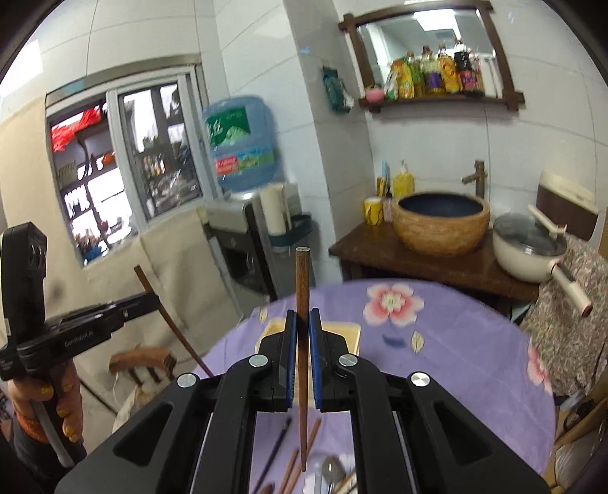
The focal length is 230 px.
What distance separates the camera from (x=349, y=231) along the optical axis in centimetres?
102.2

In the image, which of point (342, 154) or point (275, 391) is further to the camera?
point (342, 154)

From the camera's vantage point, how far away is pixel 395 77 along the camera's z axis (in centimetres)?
70.9

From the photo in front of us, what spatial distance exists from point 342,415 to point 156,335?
963 mm

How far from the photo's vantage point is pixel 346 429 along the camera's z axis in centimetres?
30.2

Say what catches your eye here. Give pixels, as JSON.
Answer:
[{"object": "holder", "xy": [350, 333]}]

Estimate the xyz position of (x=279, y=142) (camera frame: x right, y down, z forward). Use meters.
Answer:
(-0.101, -0.480, 0.905)

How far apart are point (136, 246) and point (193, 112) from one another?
0.674 meters

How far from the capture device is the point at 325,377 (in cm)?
7.1

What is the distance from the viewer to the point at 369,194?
1095 millimetres

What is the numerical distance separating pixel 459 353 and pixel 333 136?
2.766 ft

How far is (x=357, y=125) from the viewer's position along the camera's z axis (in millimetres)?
940

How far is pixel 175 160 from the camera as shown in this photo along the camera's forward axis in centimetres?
95.3

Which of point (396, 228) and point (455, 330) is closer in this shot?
point (455, 330)

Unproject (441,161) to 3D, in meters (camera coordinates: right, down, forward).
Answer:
(0.612, -0.421, 0.845)

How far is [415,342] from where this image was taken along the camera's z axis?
42.6cm

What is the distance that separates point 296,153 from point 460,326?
82.7 cm

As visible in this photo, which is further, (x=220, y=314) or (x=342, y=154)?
(x=220, y=314)
